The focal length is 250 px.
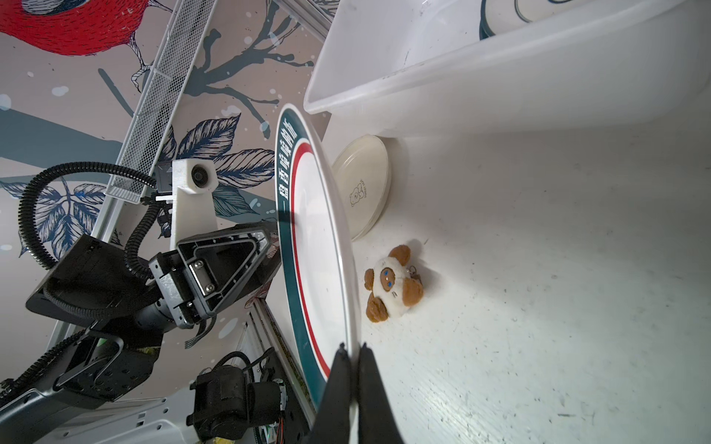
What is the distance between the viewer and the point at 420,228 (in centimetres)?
33.7

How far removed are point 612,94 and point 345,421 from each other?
0.242m

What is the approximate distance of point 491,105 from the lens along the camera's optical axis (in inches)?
8.84

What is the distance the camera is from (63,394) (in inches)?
9.51

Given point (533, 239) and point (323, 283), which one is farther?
point (533, 239)

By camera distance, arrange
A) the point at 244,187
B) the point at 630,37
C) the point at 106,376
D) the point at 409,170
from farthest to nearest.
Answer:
the point at 244,187 > the point at 409,170 > the point at 106,376 > the point at 630,37

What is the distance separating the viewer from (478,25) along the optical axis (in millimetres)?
356

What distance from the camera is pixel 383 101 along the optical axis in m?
0.281

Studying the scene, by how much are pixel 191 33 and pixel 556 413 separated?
763 millimetres

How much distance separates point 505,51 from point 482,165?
0.162m

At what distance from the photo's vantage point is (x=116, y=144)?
51.6cm

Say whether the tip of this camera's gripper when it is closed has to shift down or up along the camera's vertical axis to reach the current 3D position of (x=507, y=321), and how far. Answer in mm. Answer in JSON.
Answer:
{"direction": "down", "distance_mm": 39}

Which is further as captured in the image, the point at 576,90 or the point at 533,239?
the point at 533,239

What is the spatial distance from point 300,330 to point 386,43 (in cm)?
47.3

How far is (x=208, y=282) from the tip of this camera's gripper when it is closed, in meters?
0.166

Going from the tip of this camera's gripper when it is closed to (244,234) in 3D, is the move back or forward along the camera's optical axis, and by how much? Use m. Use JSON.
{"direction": "forward", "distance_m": 0.109}

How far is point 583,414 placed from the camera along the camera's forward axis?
0.179 metres

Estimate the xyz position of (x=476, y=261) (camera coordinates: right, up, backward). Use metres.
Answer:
(0.131, -0.043, -0.267)

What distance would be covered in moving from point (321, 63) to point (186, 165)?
278 millimetres

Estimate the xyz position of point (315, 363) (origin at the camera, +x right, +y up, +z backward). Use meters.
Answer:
(-0.028, -0.098, -0.179)

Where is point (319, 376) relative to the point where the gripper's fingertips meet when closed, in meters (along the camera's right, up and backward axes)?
(-0.023, -0.053, -0.079)

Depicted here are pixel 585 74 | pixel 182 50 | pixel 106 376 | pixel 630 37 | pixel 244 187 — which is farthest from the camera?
pixel 244 187

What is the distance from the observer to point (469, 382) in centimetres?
24.0

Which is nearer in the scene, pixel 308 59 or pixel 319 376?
pixel 319 376

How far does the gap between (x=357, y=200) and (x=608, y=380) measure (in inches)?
14.34

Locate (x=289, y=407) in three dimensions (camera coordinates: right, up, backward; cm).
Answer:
(-11.5, -31.3, -44.0)

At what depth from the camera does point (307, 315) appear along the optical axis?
0.194m
